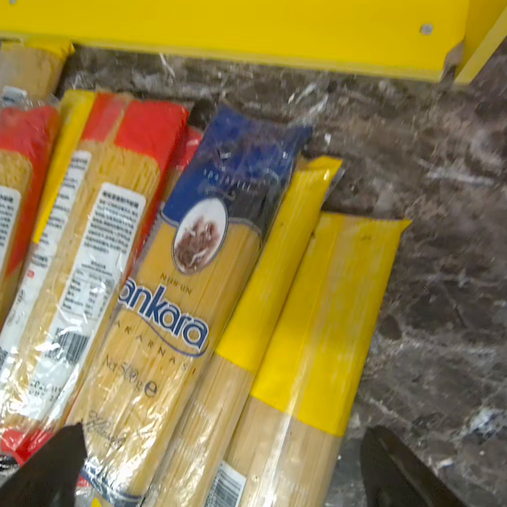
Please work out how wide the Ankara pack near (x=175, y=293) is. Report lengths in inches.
About 3.1 inches.
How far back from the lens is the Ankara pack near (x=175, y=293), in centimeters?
About 24.0 centimeters.
